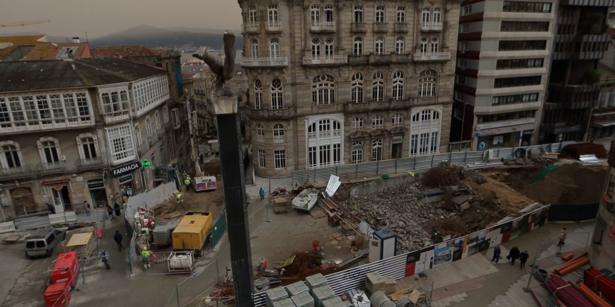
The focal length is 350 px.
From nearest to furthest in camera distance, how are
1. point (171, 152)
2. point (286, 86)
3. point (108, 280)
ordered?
point (108, 280) < point (286, 86) < point (171, 152)

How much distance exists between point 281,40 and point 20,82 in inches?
922

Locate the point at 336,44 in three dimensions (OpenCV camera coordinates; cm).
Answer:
(319, -1222, 3859)

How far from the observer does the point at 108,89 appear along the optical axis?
3072 cm

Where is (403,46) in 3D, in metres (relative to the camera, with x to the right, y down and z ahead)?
(11.32, -12.72, 41.16)

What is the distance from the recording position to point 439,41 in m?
42.2

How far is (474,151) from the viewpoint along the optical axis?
47815 mm

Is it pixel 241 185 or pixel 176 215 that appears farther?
pixel 176 215

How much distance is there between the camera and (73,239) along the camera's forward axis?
25.3m

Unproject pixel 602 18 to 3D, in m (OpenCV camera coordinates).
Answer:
(40.92, -18.84, 48.35)

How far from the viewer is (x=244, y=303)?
1690 cm

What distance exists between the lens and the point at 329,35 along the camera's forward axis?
38118mm

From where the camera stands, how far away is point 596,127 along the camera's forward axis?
53460 mm

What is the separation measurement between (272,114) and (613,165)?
28.3 metres

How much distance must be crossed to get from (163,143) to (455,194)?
109 ft

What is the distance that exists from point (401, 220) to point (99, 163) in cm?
2774

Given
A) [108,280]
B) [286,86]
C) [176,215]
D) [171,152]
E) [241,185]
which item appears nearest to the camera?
[241,185]

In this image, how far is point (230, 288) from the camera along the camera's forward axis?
21.3 m

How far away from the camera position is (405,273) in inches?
887

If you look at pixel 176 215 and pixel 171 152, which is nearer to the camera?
pixel 176 215

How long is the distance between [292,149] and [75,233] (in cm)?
2184

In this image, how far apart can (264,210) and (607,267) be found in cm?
2499

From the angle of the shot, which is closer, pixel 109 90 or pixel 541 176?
pixel 109 90
